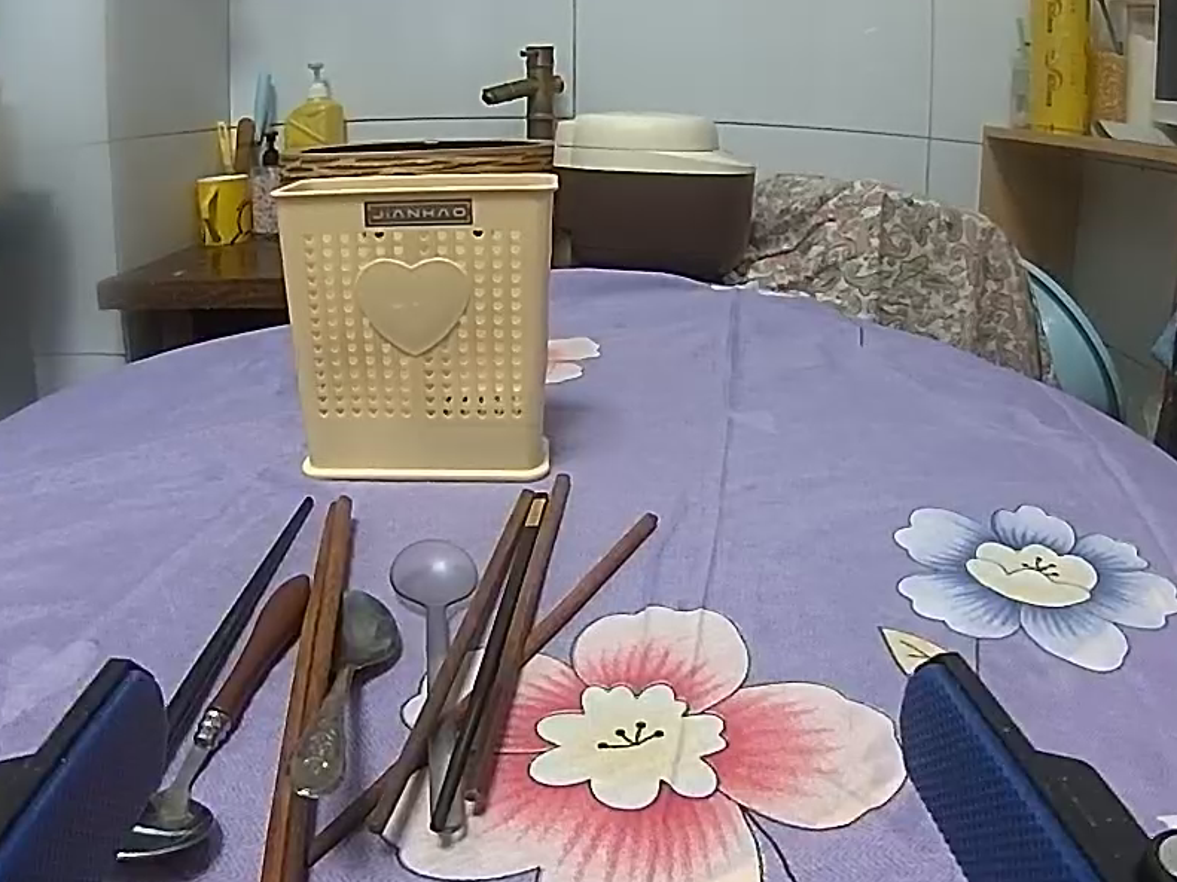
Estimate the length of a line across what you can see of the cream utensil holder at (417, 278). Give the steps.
Physical size ≈ 13.1 cm
Edge pixels: (292, 324), (545, 326)
Size in pixels = √((545 − 292)² + (326 − 324)²) = 253 px
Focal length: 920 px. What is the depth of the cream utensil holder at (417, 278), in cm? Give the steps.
Distance = focal length × physical size ÷ size in pixels = 920 × 13.1 ÷ 253 = 47.6 cm
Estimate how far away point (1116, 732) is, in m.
0.26
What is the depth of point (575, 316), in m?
0.80
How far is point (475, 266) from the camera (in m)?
0.45
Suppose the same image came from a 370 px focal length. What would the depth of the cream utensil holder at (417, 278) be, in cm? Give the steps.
Distance = focal length × physical size ÷ size in pixels = 370 × 13.1 ÷ 253 = 19.2 cm
